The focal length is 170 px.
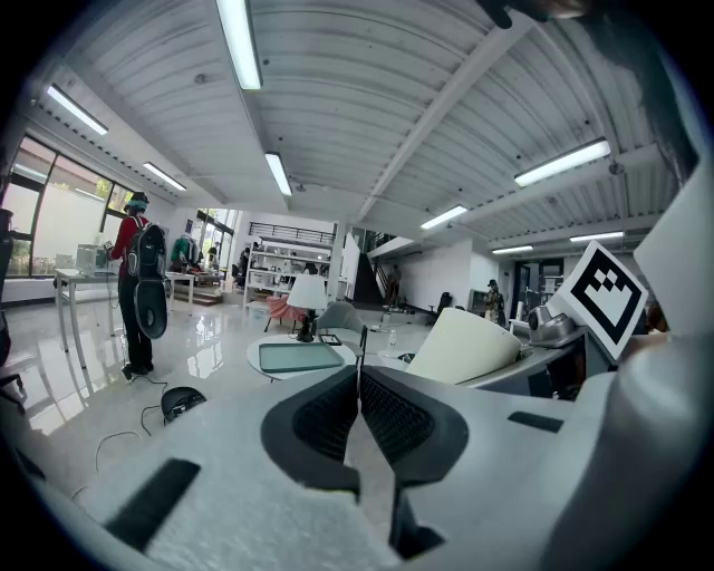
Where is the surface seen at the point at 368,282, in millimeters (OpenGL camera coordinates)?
(402, 78, -6099)

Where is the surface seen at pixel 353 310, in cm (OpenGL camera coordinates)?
(-4.7, -27.0, -174.3)

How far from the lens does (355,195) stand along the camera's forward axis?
333.7 centimetres

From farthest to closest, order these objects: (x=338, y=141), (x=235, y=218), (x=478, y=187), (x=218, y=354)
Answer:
(x=235, y=218), (x=478, y=187), (x=338, y=141), (x=218, y=354)

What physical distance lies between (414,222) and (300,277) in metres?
4.220

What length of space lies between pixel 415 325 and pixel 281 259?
4159 millimetres

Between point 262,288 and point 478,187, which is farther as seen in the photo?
point 262,288

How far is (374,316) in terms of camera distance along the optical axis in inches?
179.71

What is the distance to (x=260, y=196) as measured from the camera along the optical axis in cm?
346.0

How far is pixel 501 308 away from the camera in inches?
135.25

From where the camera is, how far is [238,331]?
230.3 centimetres

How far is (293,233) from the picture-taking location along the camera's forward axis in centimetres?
478.1

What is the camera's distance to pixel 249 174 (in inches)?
101.07

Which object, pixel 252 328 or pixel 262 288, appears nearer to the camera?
pixel 252 328

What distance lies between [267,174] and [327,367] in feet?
11.475

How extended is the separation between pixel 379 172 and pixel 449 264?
373.6cm

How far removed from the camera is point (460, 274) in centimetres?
458.7
